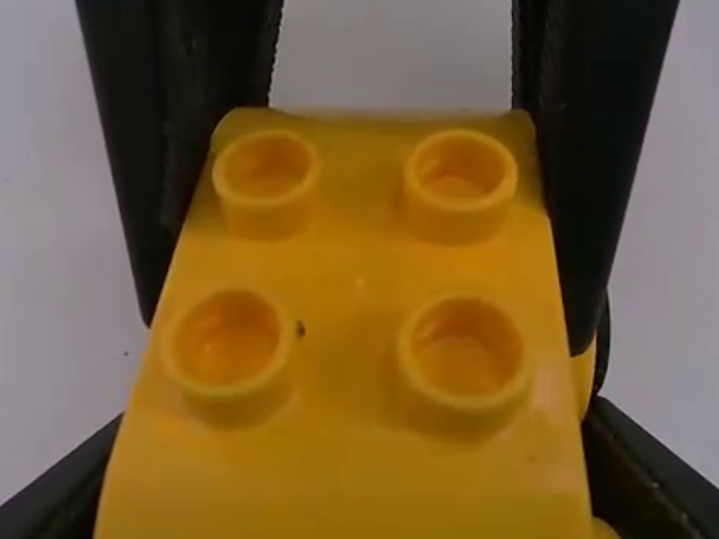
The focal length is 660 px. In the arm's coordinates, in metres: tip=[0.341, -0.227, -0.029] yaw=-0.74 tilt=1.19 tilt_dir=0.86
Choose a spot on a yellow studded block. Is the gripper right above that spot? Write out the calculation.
Yellow studded block: at (364, 507)
Where the gripper would land: (364, 440)
Gap right in the picture ≈ 0.003 m
Gap up in the picture ≈ -0.021 m
Picture right, in the arm's axes = (cos(yaw), sin(yaw)) = (cos(-0.74), sin(-0.74)) = (0.738, -0.674)
Picture up, in the arm's axes = (-sin(yaw), cos(yaw)) = (0.674, 0.738)
Move = gap right * picture right + gap up * picture up = 0.003 * (0.738, -0.674) + (-0.021) * (0.674, 0.738) = (-0.012, -0.018) m
Target = tip + move = (0.341, -0.227) + (-0.012, -0.018) = (0.329, -0.245) m
Distance to move = sqrt((-0.012)^2 + (-0.018)^2) = 0.022 m
Lined up (within 0.02 m)? 0.022 >= 0.02, so no
